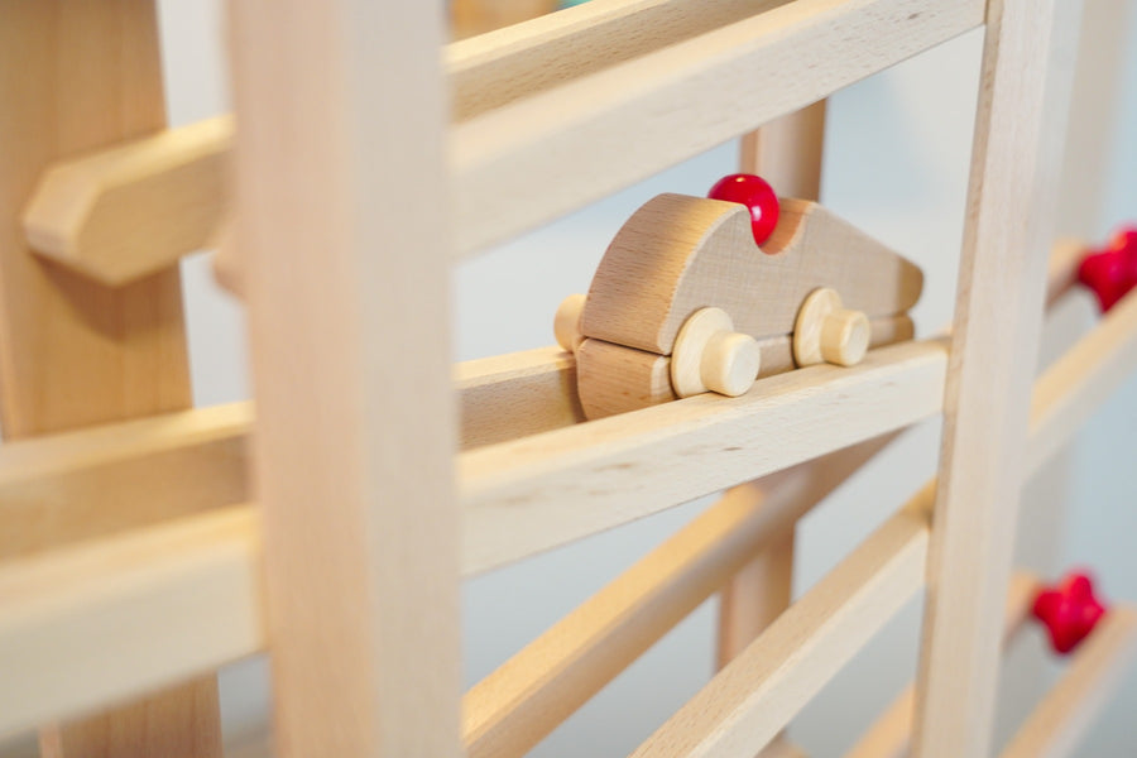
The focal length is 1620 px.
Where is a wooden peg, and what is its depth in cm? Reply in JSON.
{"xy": [713, 356], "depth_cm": 37.6}
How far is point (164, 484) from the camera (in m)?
0.36
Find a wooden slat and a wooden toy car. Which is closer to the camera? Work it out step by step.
Wooden slat: pixel (682, 451), depth: about 35.2 cm
Wooden toy car: pixel (728, 301), depth: about 39.3 cm
Compare the depths: 35.2 < 39.3
Closer: wooden slat
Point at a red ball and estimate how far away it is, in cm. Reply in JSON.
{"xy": [752, 201], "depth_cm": 40.6}
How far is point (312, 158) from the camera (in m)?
0.28
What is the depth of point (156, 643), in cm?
28.6
